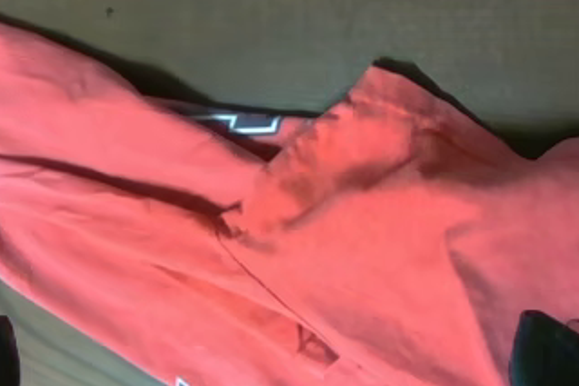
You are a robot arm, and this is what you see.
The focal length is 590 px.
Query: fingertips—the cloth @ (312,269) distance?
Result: 0.195 m
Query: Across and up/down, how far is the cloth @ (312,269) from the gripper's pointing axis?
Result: right: 0.024 m, down: 0.102 m
